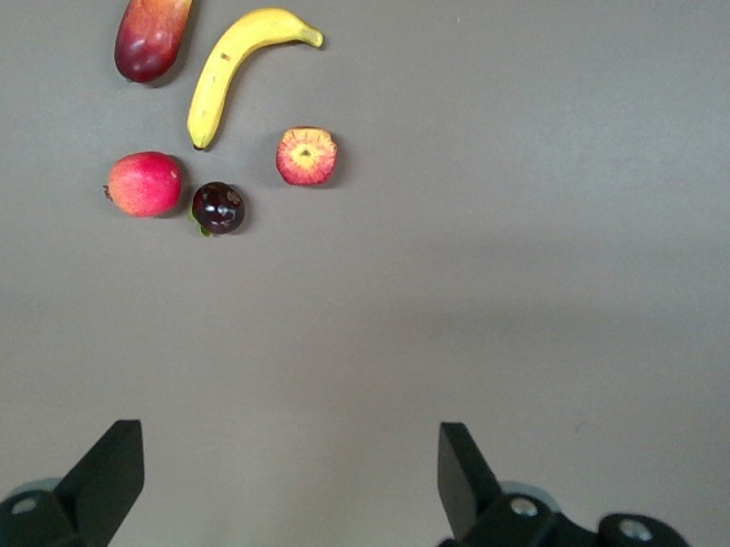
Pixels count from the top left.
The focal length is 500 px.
The real-world width of the dark round fruit seen at (218, 208) is close to 58 mm.
The distance between the lens and the dark round fruit seen at (218, 208) is 563 mm.
The pinkish-red round fruit seen at (143, 187) is roughly 79 mm across.
The 3D distance between the curved yellow banana seen at (263, 26) and the dark round fruit seen at (218, 208) comes to 205 mm.
